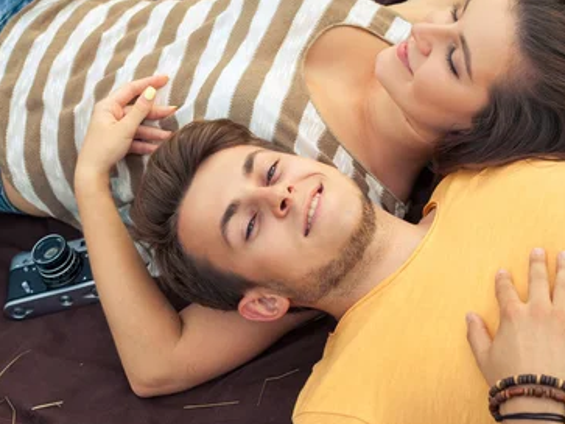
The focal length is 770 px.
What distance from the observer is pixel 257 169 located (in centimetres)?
211

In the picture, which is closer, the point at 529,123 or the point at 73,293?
the point at 529,123

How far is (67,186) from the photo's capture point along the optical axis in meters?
2.60

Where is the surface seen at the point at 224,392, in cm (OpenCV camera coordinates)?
(-19, 60, 262)

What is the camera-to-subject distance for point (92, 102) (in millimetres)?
2537

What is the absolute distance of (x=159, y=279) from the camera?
2.73 metres

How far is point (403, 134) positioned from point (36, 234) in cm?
151

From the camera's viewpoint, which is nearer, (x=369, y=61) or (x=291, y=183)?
(x=291, y=183)

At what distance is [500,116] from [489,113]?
3 centimetres

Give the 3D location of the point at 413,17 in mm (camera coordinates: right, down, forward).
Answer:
(449, -665, 2621)

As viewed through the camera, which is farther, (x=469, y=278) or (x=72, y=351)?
(x=72, y=351)

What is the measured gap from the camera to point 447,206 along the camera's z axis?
7.31 feet

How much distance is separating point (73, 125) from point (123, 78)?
23cm

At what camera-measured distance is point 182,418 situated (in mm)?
2599

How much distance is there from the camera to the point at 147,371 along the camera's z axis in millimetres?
2467

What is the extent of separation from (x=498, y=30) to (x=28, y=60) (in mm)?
1572

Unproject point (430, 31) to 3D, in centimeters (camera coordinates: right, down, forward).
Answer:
(43, -53, 224)

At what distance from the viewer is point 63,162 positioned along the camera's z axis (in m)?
2.57

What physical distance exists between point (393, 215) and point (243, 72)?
633mm

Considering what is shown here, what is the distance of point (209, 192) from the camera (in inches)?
83.3

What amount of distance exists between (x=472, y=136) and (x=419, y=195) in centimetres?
55
